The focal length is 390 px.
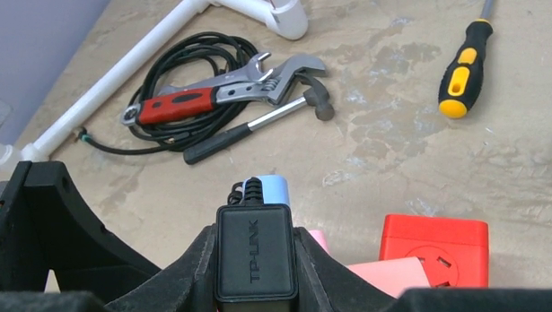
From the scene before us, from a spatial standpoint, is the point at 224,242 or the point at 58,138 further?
the point at 58,138

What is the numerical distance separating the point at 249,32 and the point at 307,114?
0.169 meters

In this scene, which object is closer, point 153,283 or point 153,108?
point 153,283

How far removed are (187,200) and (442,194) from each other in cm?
24.0

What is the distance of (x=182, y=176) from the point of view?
419mm

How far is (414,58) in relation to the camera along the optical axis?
1.242ft

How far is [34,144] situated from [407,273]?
524mm

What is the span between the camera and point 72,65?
0.660m

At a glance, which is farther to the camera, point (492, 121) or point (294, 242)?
point (492, 121)

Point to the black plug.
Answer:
(255, 259)

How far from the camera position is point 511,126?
30.7 cm

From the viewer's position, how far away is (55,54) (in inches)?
26.54

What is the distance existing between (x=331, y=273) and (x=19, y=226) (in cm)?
12.2

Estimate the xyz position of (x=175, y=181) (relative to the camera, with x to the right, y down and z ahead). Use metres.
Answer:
(-0.109, 0.028, 0.418)

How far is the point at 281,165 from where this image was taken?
1.229 ft

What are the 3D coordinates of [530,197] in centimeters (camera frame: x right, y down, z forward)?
(17.8, 2.9, 27.6)

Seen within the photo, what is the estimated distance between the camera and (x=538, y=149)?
29.1 cm

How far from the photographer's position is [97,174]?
0.477 m
